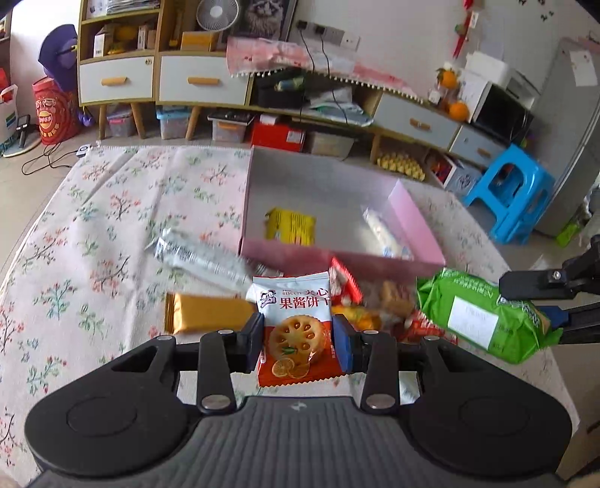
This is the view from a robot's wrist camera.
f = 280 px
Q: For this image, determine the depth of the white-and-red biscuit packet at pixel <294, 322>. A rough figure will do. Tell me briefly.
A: Estimated at 0.14 meters.
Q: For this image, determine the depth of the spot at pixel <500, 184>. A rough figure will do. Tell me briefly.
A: Estimated at 1.34 meters.
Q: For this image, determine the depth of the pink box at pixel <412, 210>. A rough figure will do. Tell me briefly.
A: Estimated at 0.40 meters.
